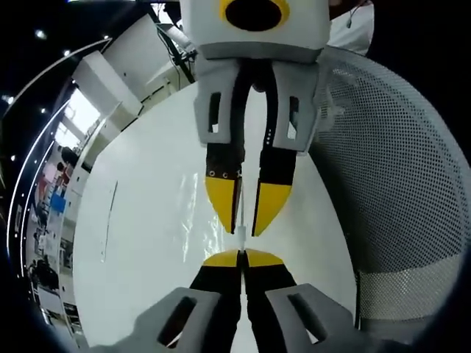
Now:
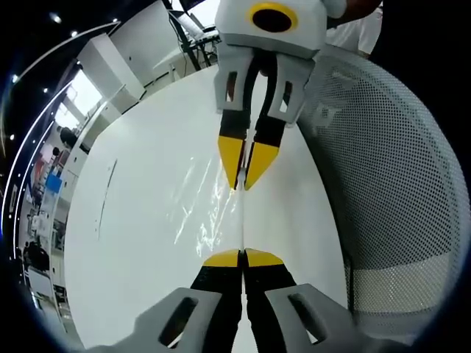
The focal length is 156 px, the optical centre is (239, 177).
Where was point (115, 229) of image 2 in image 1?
[122, 248]
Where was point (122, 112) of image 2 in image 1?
[121, 129]
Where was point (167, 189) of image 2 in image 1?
[170, 207]
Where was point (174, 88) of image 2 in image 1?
[170, 102]
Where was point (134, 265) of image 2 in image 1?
[143, 284]
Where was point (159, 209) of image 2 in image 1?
[164, 228]
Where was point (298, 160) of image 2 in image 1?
[300, 169]
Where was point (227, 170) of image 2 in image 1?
moved
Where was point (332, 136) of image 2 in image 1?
[335, 141]
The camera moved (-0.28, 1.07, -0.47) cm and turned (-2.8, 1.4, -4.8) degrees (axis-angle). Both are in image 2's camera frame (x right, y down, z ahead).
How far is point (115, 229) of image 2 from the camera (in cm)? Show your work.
In image 1: (122, 248)
Lens distortion: too large to triangulate
Depth by eye ≈ 29.2 cm
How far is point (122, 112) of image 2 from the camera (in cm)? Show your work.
In image 1: (121, 129)
Lens distortion: too large to triangulate
Depth by eye ≈ 258.0 cm
